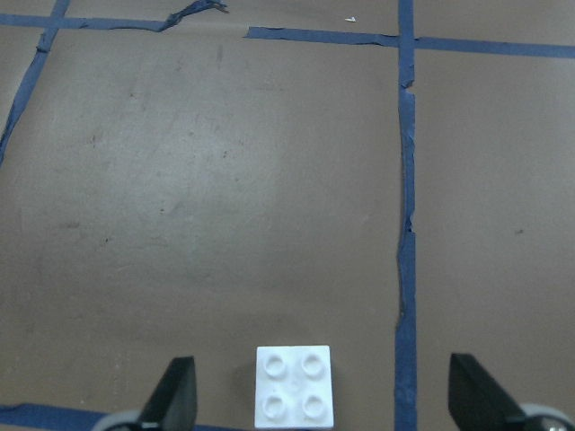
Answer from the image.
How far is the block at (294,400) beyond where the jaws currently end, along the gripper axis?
0.6 centimetres.
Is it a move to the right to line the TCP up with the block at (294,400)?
Nope.
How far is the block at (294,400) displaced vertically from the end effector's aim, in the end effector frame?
1.6 centimetres down.
